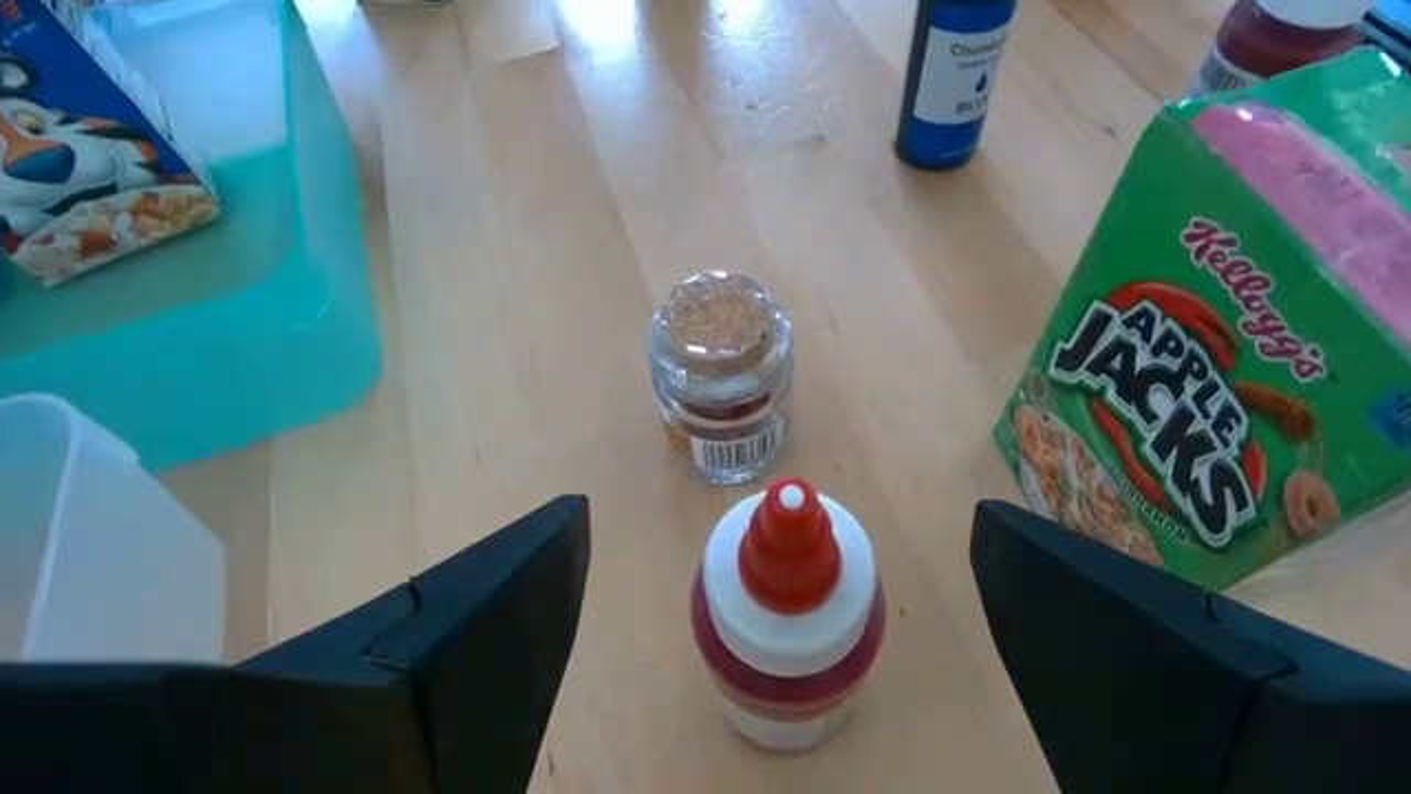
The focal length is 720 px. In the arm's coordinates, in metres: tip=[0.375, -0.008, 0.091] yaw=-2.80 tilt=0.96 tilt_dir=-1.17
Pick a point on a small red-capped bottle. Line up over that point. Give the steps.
Small red-capped bottle: pixel (785, 592)
Going straight down, the gripper lands at: (777, 528)
Offset right in the picture ≈ 0.001 m
Offset up in the picture ≈ -0.011 m
Picture right, in the arm's axes = (cos(yaw), sin(yaw)) = (cos(-2.80), sin(-2.80)) = (-0.942, -0.335)
Picture up, in the arm's axes = (-sin(yaw), cos(yaw)) = (0.335, -0.942)
Move = offset right × picture right + offset up × picture up = 0.001 × (-0.942, -0.335) + (-0.011) × (0.335, -0.942) = (-0.005, 0.010) m
New position = tip + move = (0.375, -0.008) + (-0.005, 0.010) = (0.370, 0.002) m
Length of the move = √((-0.005)² + 0.010²) = 0.011 m
Lined up before the move (within 0.02 m)? 0.011 < 0.02, so yes
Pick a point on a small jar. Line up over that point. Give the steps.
Small jar: pixel (722, 329)
Going straight down, the gripper lands at: (777, 528)
Offset right in the picture ≈ -0.011 m
Offset up in the picture ≈ 0.072 m
Picture right, in the arm's axes = (cos(yaw), sin(yaw)) = (cos(-2.80), sin(-2.80)) = (-0.942, -0.335)
Picture up, in the arm's axes = (-sin(yaw), cos(yaw)) = (0.335, -0.942)
Move = offset right × picture right + offset up × picture up = -0.011 × (-0.942, -0.335) + 0.072 × (0.335, -0.942) = (0.034, -0.064) m
New position = tip + move = (0.375, -0.008) + (0.034, -0.064) = (0.409, -0.072) m
Length of the move = √(0.034² + (-0.064)²) = 0.072 m
Lined up before the move (within 0.02 m)? 0.072 ≥ 0.02, so no
